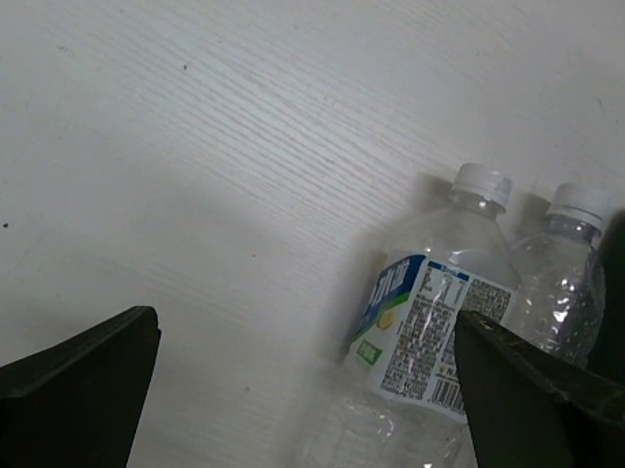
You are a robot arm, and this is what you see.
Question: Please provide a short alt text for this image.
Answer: Two clear plastic bottles with white caps lie on a pale surface, with dark gripper fingers in the foreground.

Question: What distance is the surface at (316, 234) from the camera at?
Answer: 30.4 centimetres.

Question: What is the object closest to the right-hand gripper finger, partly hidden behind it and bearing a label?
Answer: A clear plastic bottle.

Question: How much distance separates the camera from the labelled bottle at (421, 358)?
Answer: 25.3 centimetres.

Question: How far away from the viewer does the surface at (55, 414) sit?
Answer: 9.4 centimetres.

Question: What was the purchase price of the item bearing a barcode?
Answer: The photo does not show this.

